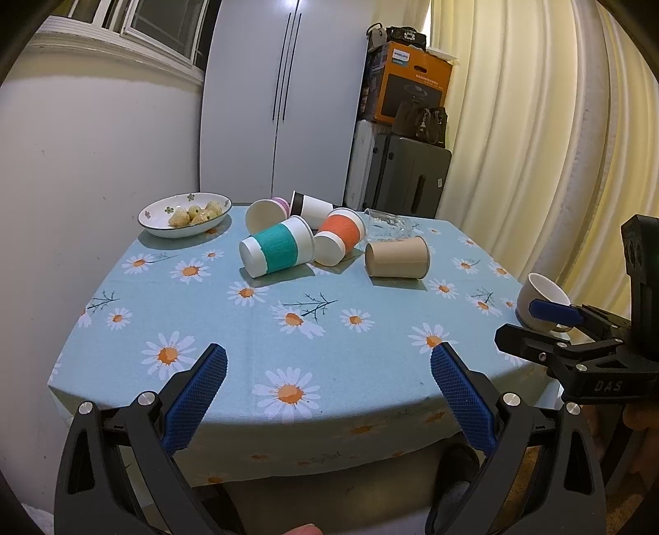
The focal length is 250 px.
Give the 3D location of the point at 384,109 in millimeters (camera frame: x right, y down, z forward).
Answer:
(301, -940, 1196)

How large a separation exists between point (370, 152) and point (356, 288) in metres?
1.296

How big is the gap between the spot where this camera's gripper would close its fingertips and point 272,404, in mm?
116

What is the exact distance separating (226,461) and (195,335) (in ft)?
0.527

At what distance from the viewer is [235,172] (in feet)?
4.861

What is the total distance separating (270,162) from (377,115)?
2.398 feet

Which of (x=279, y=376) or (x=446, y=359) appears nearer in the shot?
(x=446, y=359)

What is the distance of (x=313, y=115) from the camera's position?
1.376 meters

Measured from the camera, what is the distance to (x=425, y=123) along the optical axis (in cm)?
107.4

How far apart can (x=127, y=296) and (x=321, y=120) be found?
154.3 cm

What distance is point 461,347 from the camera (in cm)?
28.6

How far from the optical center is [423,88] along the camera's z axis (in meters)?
1.118

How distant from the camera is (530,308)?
0.631ft

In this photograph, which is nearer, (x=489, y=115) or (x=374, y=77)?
(x=489, y=115)

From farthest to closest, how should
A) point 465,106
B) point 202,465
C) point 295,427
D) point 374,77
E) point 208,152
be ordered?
point 208,152 → point 374,77 → point 465,106 → point 202,465 → point 295,427

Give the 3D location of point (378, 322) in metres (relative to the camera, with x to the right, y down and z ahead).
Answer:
(0.059, 0.059, 0.309)

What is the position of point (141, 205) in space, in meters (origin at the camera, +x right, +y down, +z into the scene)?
(-0.748, -0.277, 0.778)

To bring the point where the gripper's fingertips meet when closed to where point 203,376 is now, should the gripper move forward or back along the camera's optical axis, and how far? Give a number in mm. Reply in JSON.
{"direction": "back", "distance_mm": 45}

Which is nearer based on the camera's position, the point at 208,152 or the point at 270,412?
the point at 270,412

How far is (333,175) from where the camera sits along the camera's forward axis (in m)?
1.643

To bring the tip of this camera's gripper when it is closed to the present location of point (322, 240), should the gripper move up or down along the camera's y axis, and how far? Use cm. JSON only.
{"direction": "up", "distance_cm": 8.7}

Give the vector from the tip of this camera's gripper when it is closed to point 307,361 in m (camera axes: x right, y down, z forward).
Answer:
(-0.024, 0.052, 0.115)

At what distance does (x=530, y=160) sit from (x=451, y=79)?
2.598ft

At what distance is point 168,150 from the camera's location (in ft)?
3.071

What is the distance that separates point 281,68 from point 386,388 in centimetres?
169.2

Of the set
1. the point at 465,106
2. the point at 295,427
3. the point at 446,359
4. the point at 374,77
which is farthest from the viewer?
the point at 374,77

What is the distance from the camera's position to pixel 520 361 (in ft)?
0.882
